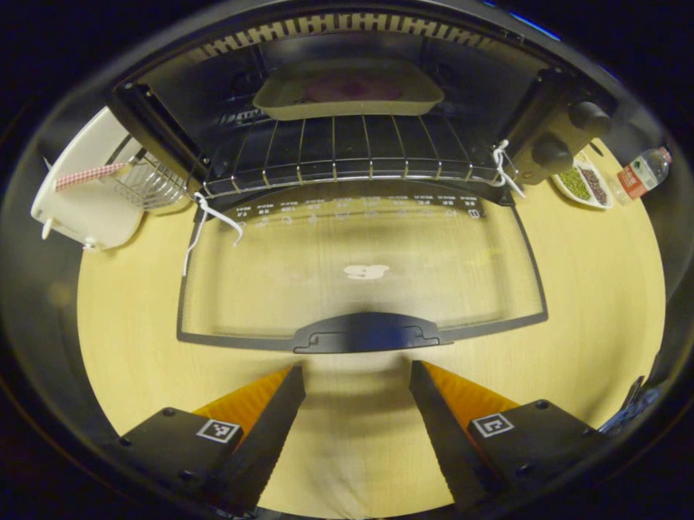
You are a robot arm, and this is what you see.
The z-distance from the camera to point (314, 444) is 5.3 inches.
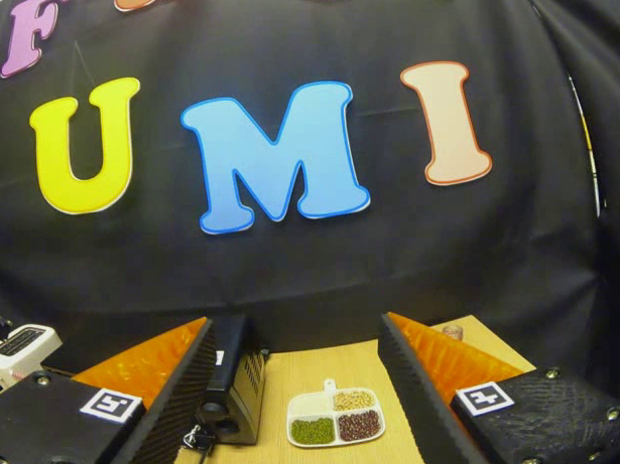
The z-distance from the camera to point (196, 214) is 24.3 inches.
